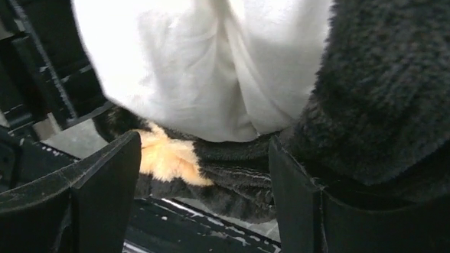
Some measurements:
Prompt: Please report the distance between the lens and the white pillow near 195,30. Give it in inches. Round it. Return JSON.
Response: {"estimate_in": 4}

Prompt: aligned with the white pillow near 195,30 within 1 inch? Return JSON.
Response: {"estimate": false}

